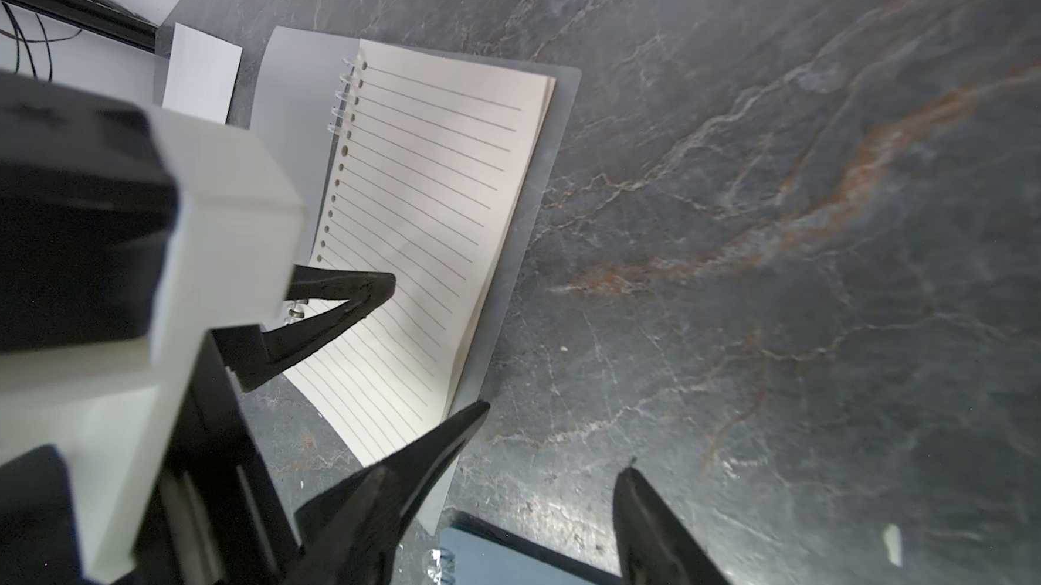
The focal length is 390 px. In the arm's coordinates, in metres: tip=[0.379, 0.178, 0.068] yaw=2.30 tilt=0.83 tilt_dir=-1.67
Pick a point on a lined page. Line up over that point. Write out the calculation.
Lined page: pixel (437, 141)
Going straight down, the gripper lands at: (605, 429)
Gap right in the picture ≈ -0.083 m
Gap up in the picture ≈ 0.119 m
Picture right, in the arm's axes = (cos(yaw), sin(yaw)) = (cos(2.30), sin(2.30)) = (-0.666, 0.746)
Picture up, in the arm's axes = (-sin(yaw), cos(yaw)) = (-0.746, -0.666)
Move = gap right × picture right + gap up × picture up = -0.083 × (-0.666, 0.746) + 0.119 × (-0.746, -0.666) = (-0.033, -0.141) m
Target = tip + move = (0.379, 0.178) + (-0.033, -0.141) = (0.346, 0.037) m
Distance to move = √((-0.033)² + (-0.141)²) = 0.145 m
Lined up to begin with (within 0.02 m)? 0.145 ≥ 0.02, so no
